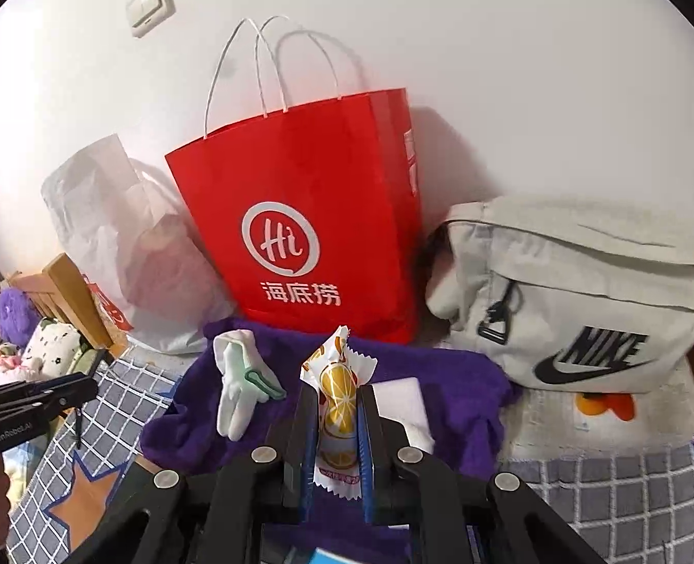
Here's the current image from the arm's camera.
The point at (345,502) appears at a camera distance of 22.6cm.
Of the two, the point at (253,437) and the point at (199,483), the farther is the point at (253,437).
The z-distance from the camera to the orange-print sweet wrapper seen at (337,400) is 10.5cm.
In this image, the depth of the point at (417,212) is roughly 32.4cm.
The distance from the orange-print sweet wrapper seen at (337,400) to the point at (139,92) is 53.4cm.
